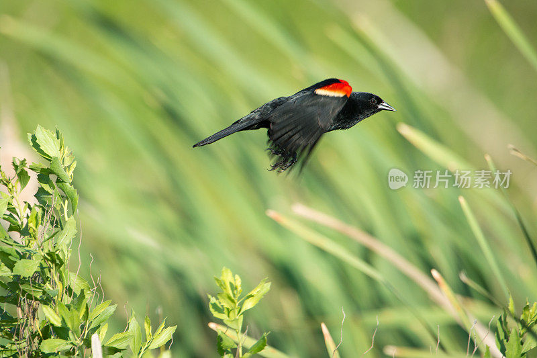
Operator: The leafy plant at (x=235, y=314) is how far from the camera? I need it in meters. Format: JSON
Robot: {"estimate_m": 0.742}
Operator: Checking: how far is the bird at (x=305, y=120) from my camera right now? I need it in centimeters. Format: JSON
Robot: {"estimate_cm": 74.0}
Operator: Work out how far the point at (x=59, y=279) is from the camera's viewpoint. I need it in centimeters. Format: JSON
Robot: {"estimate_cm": 73.1}
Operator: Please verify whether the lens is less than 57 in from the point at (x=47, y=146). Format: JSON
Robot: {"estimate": true}
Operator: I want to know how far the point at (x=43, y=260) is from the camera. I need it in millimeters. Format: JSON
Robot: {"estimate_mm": 717}
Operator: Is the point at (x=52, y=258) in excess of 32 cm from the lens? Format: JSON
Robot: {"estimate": true}
